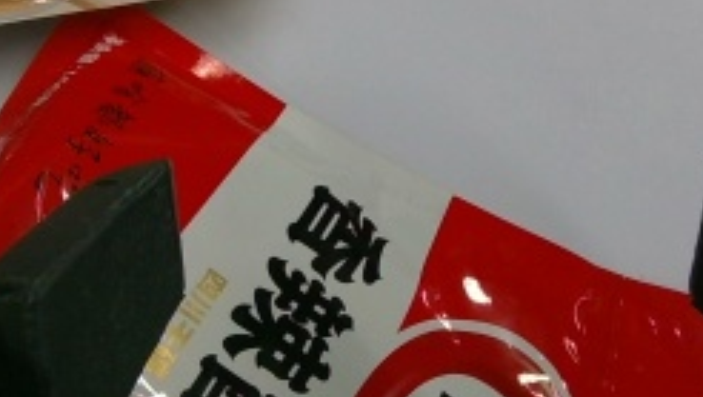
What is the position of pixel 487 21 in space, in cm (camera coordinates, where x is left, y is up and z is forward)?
(-5.5, 7.2, 24.4)

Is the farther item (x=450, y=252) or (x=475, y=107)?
(x=475, y=107)

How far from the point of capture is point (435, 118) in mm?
208

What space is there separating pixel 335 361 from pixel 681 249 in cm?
12.9

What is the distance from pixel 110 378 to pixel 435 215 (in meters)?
0.122

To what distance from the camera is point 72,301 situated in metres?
0.069

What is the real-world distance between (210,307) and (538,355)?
0.087m

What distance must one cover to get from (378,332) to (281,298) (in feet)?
0.086

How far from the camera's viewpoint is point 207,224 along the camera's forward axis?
0.150m

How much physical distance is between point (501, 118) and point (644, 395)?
3.92 inches

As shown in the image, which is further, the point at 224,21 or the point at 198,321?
the point at 224,21

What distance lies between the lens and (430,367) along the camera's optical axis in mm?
158

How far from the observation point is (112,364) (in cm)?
7.8

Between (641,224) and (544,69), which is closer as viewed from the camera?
(641,224)

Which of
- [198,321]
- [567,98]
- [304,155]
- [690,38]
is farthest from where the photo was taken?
[690,38]

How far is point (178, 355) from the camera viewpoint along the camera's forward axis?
136mm

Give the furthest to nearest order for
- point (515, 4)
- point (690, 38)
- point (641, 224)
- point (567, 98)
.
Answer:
point (690, 38), point (515, 4), point (567, 98), point (641, 224)

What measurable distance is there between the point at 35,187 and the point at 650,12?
0.268m

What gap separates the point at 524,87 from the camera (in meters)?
0.228

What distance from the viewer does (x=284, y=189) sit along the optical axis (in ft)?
0.539

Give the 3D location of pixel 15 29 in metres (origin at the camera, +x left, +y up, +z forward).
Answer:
(0.099, 0.050, 0.184)

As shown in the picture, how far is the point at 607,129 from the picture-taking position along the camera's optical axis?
228mm

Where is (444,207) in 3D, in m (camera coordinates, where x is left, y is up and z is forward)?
(-0.028, -0.002, 0.187)
